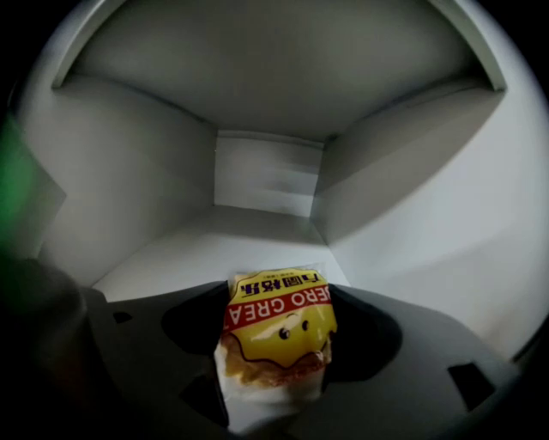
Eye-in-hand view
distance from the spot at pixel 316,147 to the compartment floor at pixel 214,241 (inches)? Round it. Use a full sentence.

Between the spot at pixel 316,147 and the compartment floor at pixel 214,241, the distance is 13 inches.

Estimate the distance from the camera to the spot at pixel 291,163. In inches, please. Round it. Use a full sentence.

The image puts the spot at pixel 291,163 at a depth of 13 inches.

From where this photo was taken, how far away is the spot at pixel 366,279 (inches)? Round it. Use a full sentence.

In camera coordinates, the spot at pixel 366,279 has a depth of 5 inches.

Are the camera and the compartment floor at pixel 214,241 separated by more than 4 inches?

Yes

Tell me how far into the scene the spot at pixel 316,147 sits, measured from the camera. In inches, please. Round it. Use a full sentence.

Measured from the camera, the spot at pixel 316,147 is 12 inches away.

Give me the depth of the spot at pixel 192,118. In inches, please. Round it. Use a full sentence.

Along the camera's viewing axis, the spot at pixel 192,118 is 8 inches out.

